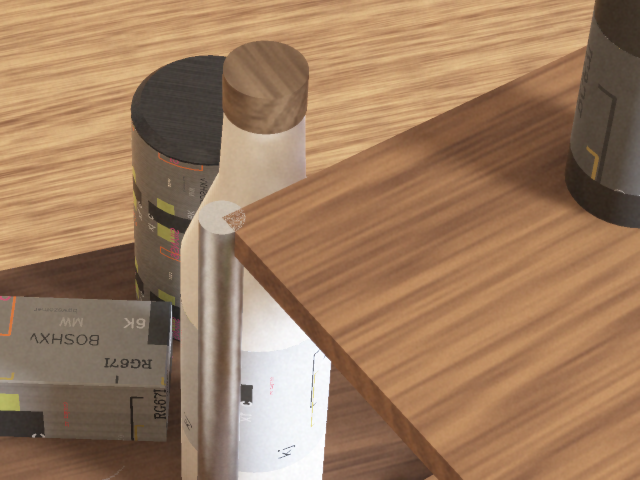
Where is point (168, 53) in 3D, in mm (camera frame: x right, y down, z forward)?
(-171, -211, 2395)

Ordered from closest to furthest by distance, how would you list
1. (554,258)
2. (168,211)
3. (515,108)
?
(554,258)
(515,108)
(168,211)

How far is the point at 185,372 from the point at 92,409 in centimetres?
7.6

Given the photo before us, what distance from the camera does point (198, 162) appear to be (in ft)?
2.83

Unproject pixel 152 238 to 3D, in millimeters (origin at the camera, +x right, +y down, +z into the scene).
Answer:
(-72, -1, 910)

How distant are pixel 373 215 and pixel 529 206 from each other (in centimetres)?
5.2

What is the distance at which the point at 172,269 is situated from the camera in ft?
3.00

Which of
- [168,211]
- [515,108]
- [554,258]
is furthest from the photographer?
[168,211]

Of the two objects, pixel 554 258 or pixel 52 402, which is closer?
pixel 554 258

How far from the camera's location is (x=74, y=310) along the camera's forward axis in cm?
91.2

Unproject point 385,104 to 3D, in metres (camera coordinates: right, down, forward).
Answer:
(0.073, -0.150, 2.353)

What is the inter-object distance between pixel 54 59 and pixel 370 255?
174.2 cm

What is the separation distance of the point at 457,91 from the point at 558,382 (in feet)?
5.71

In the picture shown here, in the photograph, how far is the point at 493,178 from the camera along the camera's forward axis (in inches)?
27.80

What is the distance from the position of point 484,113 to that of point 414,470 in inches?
9.08

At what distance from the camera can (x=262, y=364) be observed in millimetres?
805

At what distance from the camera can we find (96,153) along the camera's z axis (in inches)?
89.76

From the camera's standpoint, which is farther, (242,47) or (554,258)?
(242,47)

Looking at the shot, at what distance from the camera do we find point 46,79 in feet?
7.73

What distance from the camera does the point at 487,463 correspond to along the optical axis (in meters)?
0.62

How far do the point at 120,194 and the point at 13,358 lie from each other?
135.3 cm

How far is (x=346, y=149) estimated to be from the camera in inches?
90.60
